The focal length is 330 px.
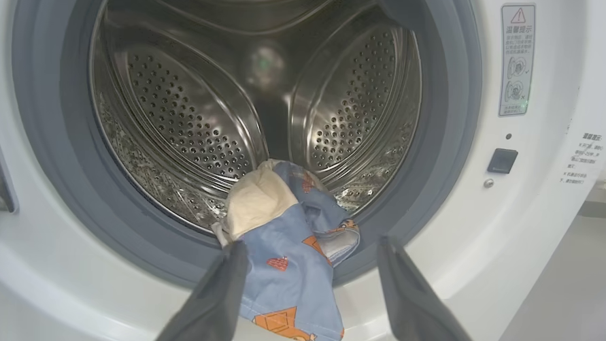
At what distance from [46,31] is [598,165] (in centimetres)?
41.1

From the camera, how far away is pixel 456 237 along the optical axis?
0.30 meters

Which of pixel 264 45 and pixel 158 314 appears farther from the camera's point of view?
pixel 264 45

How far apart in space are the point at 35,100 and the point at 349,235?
0.870 feet

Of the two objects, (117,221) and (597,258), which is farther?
(597,258)

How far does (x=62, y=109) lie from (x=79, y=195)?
0.207 ft

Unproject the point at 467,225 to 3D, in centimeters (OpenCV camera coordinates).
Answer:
(15.6, 5.2, 29.9)

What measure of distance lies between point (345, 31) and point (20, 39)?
0.39 metres

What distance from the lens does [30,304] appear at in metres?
0.26

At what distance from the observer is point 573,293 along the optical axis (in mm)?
787

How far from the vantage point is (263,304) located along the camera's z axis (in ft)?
0.90

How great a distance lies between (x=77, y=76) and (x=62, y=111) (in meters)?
0.03

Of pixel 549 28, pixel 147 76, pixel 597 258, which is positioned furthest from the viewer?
pixel 597 258

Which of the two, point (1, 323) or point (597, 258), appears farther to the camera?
point (597, 258)

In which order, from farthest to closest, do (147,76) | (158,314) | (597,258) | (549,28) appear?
(597,258) > (147,76) > (158,314) > (549,28)

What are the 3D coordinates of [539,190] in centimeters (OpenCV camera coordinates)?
(20.4, 1.8, 27.0)

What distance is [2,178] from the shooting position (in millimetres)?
230

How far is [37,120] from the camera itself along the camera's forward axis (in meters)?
0.22

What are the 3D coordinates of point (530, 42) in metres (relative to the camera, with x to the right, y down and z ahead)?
(0.164, -0.093, 0.229)

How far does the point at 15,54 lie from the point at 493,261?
0.40 metres

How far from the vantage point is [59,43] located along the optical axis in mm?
201

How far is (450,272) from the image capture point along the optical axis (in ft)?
1.04

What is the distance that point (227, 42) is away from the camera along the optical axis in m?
0.49
